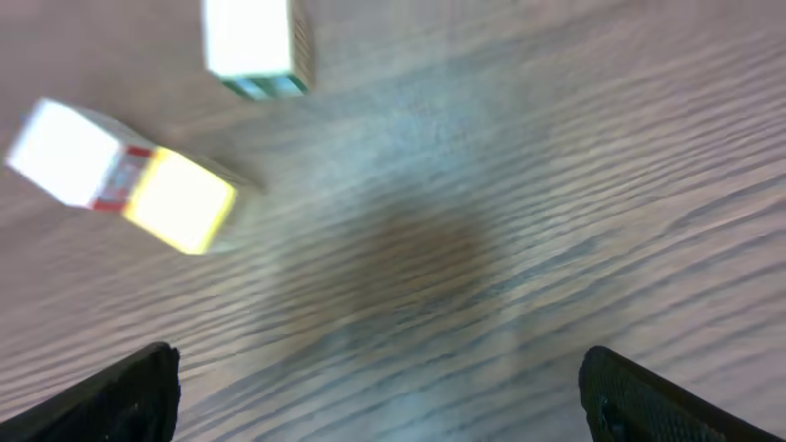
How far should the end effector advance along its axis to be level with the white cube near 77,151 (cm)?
7 cm
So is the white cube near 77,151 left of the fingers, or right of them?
left
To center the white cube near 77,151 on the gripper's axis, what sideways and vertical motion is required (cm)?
left by 12 cm, up by 3 cm
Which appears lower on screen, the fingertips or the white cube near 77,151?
the fingertips
